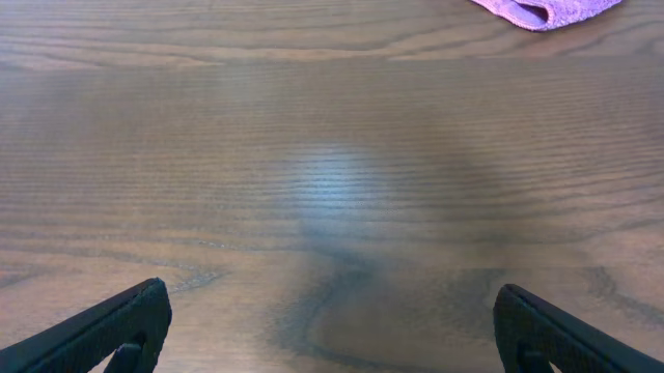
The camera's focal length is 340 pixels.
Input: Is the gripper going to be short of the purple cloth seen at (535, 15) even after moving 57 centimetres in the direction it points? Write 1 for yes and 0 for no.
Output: 0
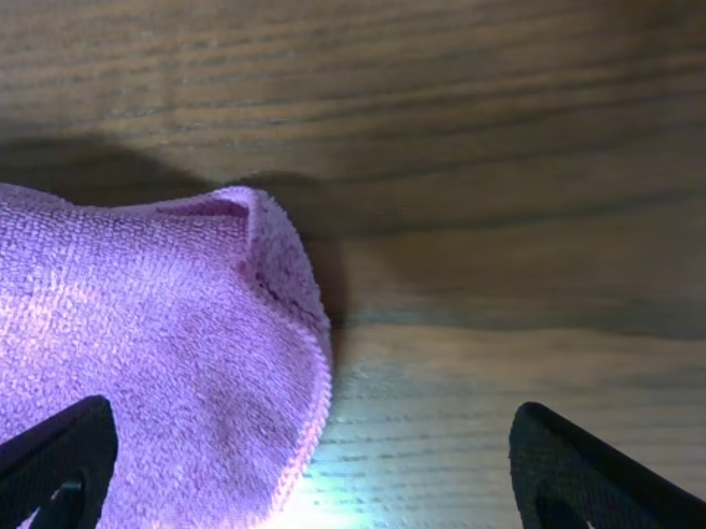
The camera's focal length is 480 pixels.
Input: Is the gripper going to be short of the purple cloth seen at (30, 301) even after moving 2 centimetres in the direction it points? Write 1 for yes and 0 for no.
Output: 1
